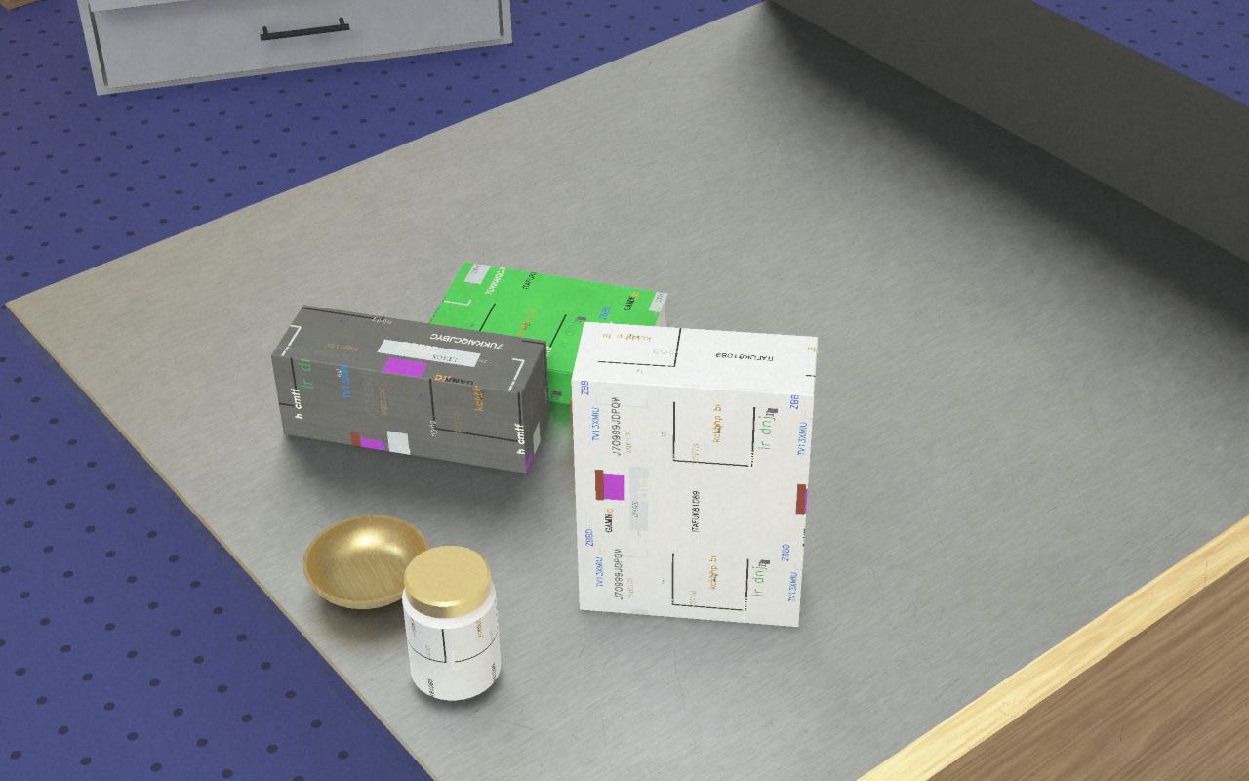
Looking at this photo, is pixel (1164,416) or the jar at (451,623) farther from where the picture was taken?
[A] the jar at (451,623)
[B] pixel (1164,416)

B

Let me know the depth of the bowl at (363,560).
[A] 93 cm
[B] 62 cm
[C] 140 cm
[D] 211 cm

C

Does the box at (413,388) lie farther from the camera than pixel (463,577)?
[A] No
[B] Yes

B

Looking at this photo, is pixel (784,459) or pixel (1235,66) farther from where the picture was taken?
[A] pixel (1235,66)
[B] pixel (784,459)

A

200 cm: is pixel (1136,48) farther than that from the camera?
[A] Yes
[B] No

A

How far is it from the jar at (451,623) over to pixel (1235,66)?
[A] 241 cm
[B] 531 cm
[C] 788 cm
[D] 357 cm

A

